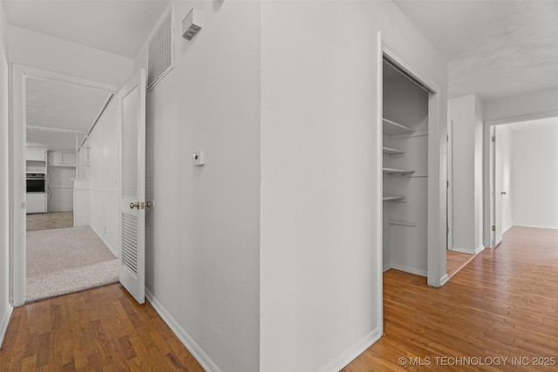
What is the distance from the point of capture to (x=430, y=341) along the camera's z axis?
1.87 metres

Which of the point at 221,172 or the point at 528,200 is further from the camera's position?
the point at 528,200

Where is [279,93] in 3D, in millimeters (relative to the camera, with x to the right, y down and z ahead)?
(2, -442, 1281)

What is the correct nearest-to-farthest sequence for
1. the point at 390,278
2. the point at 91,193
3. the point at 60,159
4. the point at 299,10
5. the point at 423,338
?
the point at 299,10
the point at 423,338
the point at 390,278
the point at 91,193
the point at 60,159

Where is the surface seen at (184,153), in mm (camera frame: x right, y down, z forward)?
(-667, -228, 1892)

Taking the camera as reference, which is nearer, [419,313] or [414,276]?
[419,313]

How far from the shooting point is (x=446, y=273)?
3225 mm

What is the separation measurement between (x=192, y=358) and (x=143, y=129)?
6.06 feet

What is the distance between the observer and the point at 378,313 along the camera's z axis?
191cm

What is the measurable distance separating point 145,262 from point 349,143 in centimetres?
219

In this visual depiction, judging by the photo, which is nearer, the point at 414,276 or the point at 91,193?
the point at 414,276

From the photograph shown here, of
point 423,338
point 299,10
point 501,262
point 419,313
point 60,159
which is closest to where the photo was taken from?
point 299,10

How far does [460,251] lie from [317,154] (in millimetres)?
4125

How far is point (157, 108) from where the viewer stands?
2.39m

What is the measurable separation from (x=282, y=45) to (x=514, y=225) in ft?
28.2

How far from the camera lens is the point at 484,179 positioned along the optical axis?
4551 mm

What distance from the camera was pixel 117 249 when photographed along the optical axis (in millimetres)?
3967

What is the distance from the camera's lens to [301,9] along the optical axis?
4.54 feet

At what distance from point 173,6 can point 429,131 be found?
8.68ft

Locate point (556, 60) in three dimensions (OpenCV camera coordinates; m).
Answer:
(3.27, -1.48, 3.16)

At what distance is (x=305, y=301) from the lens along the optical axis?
1.41 meters

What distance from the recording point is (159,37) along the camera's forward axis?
2316 mm

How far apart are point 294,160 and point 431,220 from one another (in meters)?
2.19
